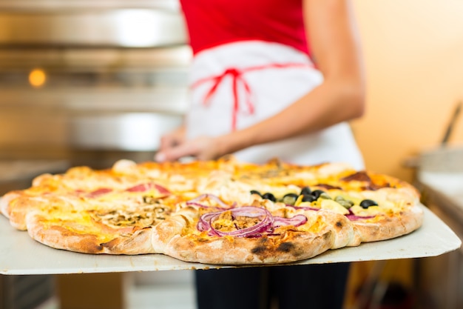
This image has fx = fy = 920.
Prompt: Compute the depth of the white apron in camera coordinates.
Response: Roughly 5.7 ft

